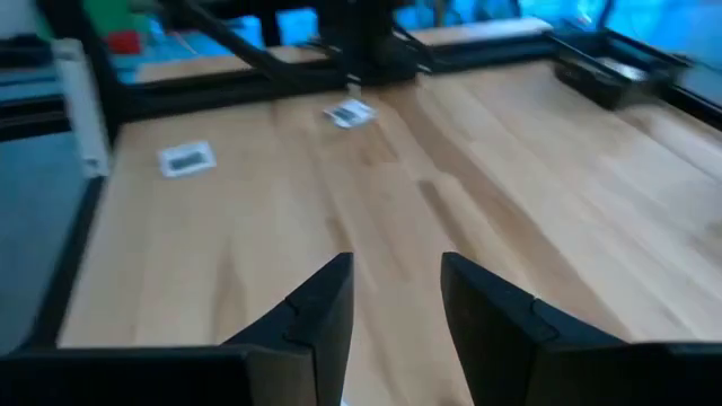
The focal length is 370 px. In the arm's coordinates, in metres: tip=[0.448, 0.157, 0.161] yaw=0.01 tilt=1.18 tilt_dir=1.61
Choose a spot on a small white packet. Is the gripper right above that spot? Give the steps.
Small white packet: at (188, 158)
Going straight down, the gripper lands: below the image
Offset right in the image ≈ -0.223 m
Offset up in the image ≈ 0.269 m
Image right, in the arm's axes = (cos(yaw), sin(yaw)) = (cos(0.01), sin(0.01)) = (1.000, 0.010)
Image up, in the arm's axes = (-sin(yaw), cos(yaw)) = (-0.010, 1.000)
Move = offset right × image right + offset up × image up = -0.223 × (1.000, 0.010) + 0.269 × (-0.010, 1.000) = (-0.226, 0.267) m
Target = tip + move = (0.448, 0.157) + (-0.226, 0.267) = (0.222, 0.424) m
Distance to move = √((-0.226)² + 0.267²) = 0.350 m
Lined up (within 0.02 m)? 0.350 ≥ 0.02, so no
